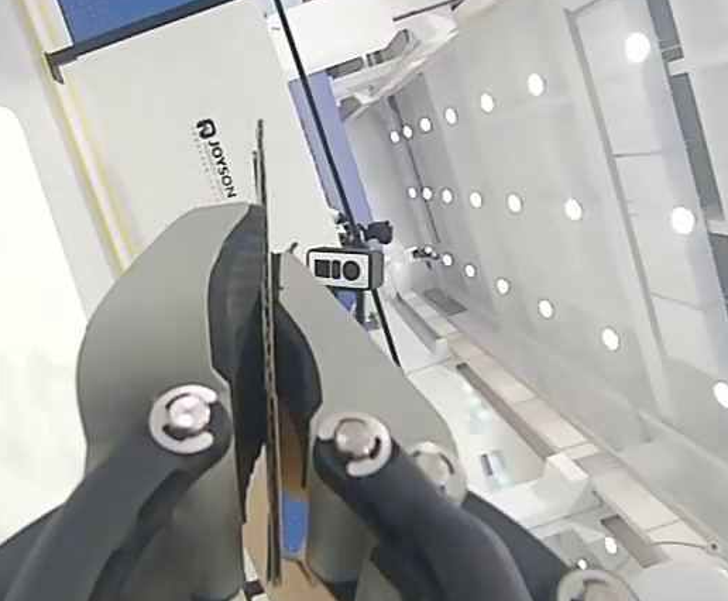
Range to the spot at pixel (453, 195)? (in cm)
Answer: 784.7 centimetres.
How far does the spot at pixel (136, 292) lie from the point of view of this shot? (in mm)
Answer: 110 millimetres.
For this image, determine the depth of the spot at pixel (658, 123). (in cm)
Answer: 563.2 centimetres.
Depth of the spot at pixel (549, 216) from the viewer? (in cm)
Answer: 715.7 centimetres.
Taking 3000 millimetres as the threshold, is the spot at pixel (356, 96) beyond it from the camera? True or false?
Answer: True.
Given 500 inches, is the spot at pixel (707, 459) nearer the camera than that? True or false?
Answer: True.
